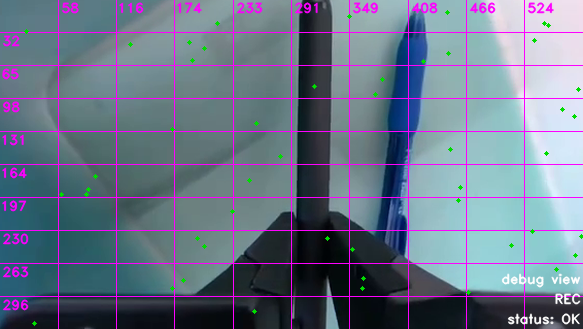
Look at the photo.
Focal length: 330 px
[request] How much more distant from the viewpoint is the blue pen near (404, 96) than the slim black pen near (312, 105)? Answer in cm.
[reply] Roughly 3.4 centimetres.
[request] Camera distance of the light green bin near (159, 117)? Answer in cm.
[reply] About 12.5 centimetres from the camera.
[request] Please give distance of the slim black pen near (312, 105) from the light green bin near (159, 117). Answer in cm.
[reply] Looks like 6.3 centimetres.
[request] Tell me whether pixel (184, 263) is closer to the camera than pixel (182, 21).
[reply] no
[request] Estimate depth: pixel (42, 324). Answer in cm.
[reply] 3.3 centimetres or so.
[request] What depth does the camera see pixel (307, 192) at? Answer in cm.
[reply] Roughly 9.7 centimetres from the viewpoint.
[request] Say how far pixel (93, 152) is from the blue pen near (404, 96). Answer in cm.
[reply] 12.2 centimetres
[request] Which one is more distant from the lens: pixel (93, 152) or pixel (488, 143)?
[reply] Farther: pixel (488, 143)
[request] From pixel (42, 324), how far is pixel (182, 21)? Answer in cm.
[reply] Straight line: 11.0 centimetres.
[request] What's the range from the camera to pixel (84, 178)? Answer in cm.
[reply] The depth is 12.8 centimetres.
